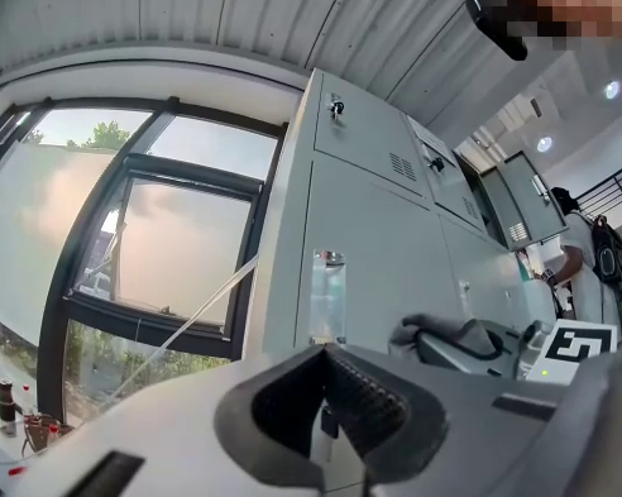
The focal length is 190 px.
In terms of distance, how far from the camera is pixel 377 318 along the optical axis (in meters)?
0.211

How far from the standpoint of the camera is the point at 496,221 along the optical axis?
62.9cm

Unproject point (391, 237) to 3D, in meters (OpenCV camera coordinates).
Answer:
(0.121, -0.018, 0.274)

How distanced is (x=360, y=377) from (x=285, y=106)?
170.7 centimetres

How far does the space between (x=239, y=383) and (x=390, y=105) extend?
0.796 m

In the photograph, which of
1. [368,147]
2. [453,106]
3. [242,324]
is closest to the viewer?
[368,147]

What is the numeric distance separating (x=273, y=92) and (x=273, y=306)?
5.262 feet

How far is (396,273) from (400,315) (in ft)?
0.190

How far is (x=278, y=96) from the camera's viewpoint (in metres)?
1.220

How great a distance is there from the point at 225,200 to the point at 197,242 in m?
0.305

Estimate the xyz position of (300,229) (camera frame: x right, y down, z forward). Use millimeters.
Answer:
(-13, -22, 222)

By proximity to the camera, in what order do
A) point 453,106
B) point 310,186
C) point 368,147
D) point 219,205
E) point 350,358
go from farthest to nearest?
point 453,106 → point 219,205 → point 368,147 → point 310,186 → point 350,358

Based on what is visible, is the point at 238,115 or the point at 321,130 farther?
the point at 238,115

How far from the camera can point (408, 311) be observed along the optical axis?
0.762ft

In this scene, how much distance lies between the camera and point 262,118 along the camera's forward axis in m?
1.392

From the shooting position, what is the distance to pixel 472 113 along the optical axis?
3.687ft

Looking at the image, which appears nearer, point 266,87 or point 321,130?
point 321,130

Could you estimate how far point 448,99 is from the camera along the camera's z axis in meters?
1.270

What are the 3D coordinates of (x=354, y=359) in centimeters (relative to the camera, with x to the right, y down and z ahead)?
(2.1, 5.5, 8.3)

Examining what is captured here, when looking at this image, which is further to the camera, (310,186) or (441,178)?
(441,178)

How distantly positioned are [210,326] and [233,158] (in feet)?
3.629

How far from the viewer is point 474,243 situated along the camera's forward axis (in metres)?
0.391

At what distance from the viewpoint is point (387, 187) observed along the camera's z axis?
0.322m
